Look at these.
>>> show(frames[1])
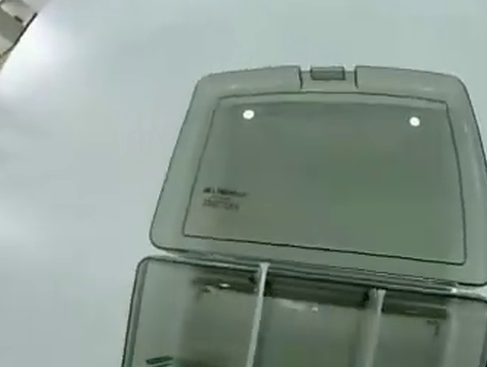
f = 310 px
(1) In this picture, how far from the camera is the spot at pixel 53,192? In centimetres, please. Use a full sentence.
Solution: From the lens, the spot at pixel 53,192 is about 25.9 cm away.
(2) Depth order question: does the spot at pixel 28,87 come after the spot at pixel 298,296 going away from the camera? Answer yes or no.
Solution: yes
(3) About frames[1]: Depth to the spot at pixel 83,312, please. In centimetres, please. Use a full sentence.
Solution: From the lens, the spot at pixel 83,312 is about 19.5 cm away.
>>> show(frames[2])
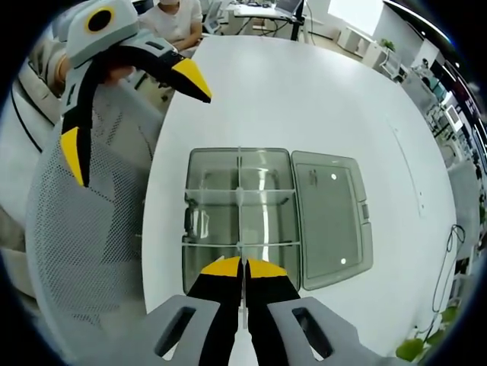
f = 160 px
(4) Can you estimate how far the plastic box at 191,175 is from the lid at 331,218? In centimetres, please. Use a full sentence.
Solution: The lid at 331,218 and the plastic box at 191,175 are 17.5 cm apart.
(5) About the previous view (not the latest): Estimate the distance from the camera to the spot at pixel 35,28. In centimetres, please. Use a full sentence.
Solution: The z-distance from the camera to the spot at pixel 35,28 is 55.4 cm.
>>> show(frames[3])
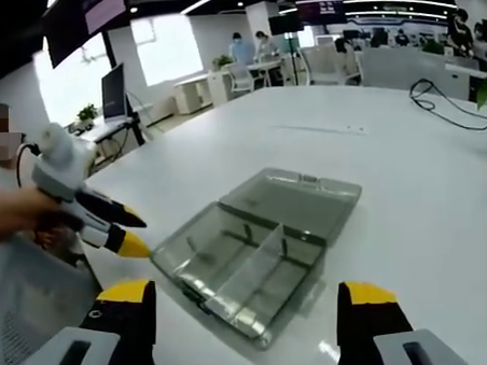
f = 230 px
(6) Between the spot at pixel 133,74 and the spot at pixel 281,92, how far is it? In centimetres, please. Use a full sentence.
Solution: The Euclidean distance from the spot at pixel 281,92 to the spot at pixel 133,74 measures 438.8 cm.
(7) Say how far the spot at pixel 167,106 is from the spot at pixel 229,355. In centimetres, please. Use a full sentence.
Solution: The direct distance between the spot at pixel 167,106 and the spot at pixel 229,355 works out to 525.0 cm.
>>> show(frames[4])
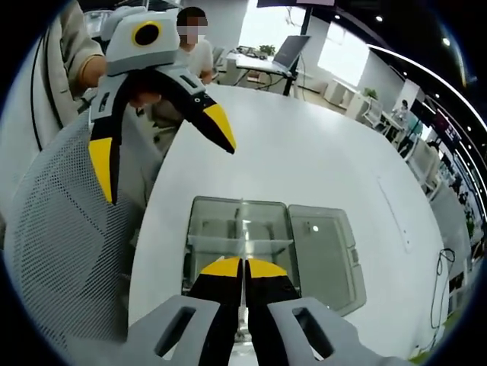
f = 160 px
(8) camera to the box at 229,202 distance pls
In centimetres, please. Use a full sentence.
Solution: The estimated depth of the box at 229,202 from the camera is 19.4 cm.
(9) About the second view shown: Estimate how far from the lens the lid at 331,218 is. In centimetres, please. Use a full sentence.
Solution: The distance from the camera to the lid at 331,218 is 17.6 cm.
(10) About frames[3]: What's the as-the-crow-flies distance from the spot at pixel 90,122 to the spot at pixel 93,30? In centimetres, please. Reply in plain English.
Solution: Straight-line distance, the spot at pixel 90,122 to the spot at pixel 93,30: 240.8 cm.
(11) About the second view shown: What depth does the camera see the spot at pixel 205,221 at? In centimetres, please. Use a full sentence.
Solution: The camera sees the spot at pixel 205,221 at a depth of 19.6 cm.
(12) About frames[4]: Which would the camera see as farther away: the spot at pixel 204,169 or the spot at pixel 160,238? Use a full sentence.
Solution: In terms of distance to the camera, between the spot at pixel 204,169 and the spot at pixel 160,238 the larger belongs to the spot at pixel 204,169.
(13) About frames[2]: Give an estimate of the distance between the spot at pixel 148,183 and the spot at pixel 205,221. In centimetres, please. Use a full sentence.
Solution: The Euclidean distance from the spot at pixel 148,183 to the spot at pixel 205,221 measures 10.8 cm.
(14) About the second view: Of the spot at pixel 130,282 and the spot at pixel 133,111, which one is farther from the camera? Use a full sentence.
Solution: Seen from the camera, of the spot at pixel 133,111 and the spot at pixel 130,282 the further one is the spot at pixel 133,111.
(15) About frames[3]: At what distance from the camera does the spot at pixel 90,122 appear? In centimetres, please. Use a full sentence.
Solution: The camera sees the spot at pixel 90,122 at a depth of 251.6 cm.
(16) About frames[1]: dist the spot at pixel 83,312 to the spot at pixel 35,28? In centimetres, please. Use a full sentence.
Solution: The spot at pixel 83,312 and the spot at pixel 35,28 are 71.3 cm apart.
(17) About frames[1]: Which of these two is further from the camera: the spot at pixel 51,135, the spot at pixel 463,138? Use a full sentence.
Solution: Of the spot at pixel 51,135 and the spot at pixel 463,138, the one farther from the camera is the spot at pixel 51,135.
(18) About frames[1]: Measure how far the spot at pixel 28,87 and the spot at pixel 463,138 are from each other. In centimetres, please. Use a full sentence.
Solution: The spot at pixel 28,87 and the spot at pixel 463,138 sit about 54.3 cm from each other.
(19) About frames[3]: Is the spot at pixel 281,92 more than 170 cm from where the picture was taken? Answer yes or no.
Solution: no
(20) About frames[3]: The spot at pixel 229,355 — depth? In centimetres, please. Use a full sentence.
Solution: The z-distance from the camera to the spot at pixel 229,355 is 16.5 cm.
